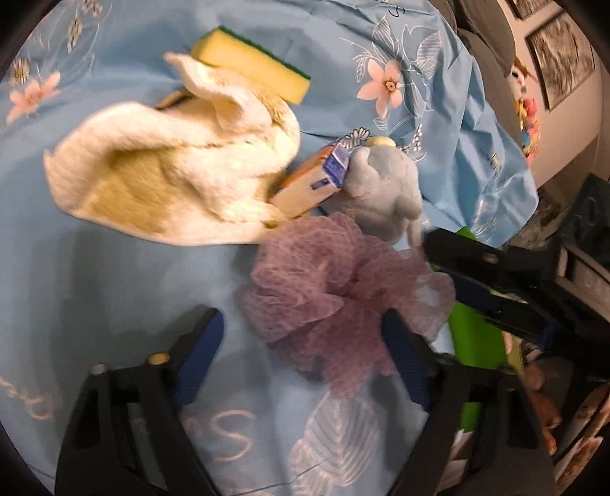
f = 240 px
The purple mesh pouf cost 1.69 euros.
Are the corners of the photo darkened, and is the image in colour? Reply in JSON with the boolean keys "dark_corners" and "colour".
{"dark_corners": true, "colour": true}

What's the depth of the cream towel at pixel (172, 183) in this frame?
11 centimetres

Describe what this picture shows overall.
A gripper with dark jaws is held over a blue fabric surface decorated with flowers and leaves. On the fabric are a purple mesh pouf, a cream cloth, a yellow and green sponge, a small box and a grey plush toy. Framed pictures hang on a wall in the background.

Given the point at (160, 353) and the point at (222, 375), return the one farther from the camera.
The point at (222, 375)

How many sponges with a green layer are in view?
Just one

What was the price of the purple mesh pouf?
The purple mesh pouf cost 1.69 euros.

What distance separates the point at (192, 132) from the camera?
10 centimetres

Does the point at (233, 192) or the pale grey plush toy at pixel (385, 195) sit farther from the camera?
The pale grey plush toy at pixel (385, 195)

